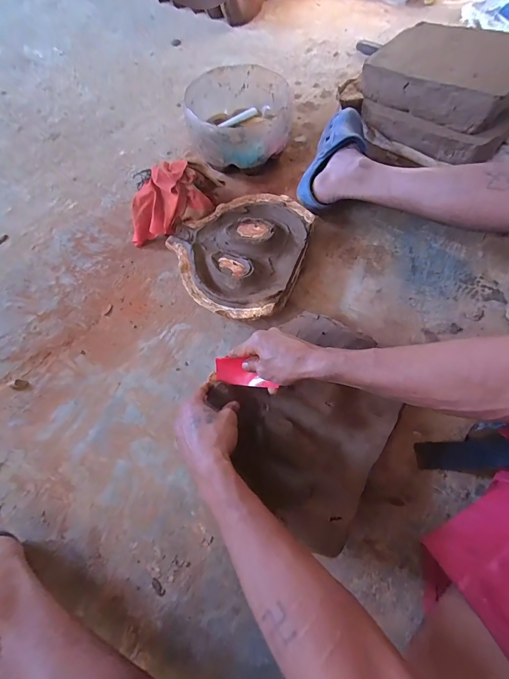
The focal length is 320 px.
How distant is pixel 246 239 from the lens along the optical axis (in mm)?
613

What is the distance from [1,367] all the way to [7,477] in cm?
19.6

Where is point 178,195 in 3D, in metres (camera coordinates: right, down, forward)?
(-0.145, -0.276, 0.622)

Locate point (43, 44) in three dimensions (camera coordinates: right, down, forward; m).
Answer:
(-0.692, -0.966, 1.063)

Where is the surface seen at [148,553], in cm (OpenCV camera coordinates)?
(-14.8, 29.9, 45.3)

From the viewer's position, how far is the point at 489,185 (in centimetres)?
50.7

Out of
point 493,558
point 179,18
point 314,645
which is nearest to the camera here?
point 314,645

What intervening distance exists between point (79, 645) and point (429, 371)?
0.457 meters

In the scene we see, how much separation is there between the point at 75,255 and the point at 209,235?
0.962 ft

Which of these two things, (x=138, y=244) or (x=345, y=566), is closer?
(x=345, y=566)

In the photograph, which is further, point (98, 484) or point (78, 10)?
point (78, 10)

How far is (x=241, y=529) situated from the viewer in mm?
300

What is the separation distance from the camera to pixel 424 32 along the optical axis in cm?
73.2

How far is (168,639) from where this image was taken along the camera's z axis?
16.20 inches

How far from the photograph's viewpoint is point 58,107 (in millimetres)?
920

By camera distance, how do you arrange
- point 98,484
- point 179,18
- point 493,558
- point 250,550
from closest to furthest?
point 250,550
point 493,558
point 98,484
point 179,18

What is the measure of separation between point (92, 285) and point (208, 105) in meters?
0.524

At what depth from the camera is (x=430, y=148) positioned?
2.395 feet

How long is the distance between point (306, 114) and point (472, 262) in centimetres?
57.2

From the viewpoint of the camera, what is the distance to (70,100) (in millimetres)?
934

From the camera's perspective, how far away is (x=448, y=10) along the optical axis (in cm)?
100.7

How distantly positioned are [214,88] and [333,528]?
937 mm
